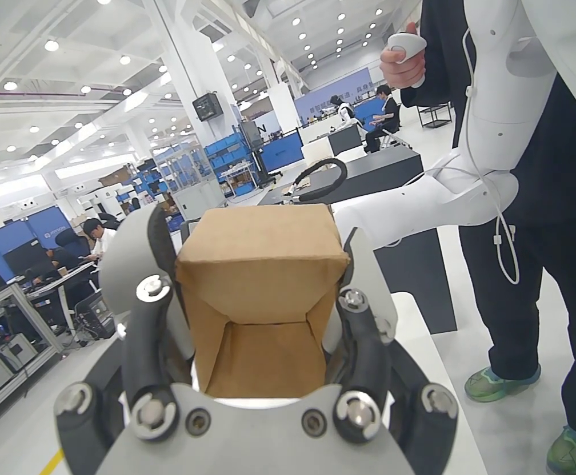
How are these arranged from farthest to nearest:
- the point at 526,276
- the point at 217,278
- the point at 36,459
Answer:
the point at 36,459
the point at 526,276
the point at 217,278

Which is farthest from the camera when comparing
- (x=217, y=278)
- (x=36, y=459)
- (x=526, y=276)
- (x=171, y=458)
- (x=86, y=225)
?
(x=86, y=225)

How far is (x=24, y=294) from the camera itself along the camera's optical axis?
2.27m

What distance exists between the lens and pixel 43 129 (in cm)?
557.1

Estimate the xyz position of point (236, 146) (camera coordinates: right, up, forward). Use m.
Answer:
(-0.975, 1.731, 5.073)

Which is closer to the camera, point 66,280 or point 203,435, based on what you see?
point 203,435

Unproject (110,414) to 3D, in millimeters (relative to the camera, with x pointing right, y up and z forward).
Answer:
(-50, -50, 70)

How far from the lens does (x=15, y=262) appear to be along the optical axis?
2.28 m

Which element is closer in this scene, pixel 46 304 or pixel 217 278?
pixel 217 278

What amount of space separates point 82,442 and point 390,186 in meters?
1.18

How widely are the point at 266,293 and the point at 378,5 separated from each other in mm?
8836

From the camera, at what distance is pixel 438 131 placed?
4.76 m

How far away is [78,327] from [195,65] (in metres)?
4.47

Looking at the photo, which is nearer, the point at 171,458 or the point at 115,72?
the point at 171,458

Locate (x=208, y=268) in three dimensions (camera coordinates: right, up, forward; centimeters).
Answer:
(-3.4, -1.3, 11.4)

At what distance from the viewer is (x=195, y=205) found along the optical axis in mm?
5318

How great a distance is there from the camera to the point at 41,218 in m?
4.14

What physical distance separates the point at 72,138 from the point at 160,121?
2131 millimetres

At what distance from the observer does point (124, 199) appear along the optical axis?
4.37 meters

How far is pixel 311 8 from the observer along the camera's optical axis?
6376 millimetres

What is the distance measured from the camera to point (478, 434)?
0.99 meters

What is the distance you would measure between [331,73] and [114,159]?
5927 millimetres

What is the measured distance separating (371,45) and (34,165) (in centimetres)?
867.4
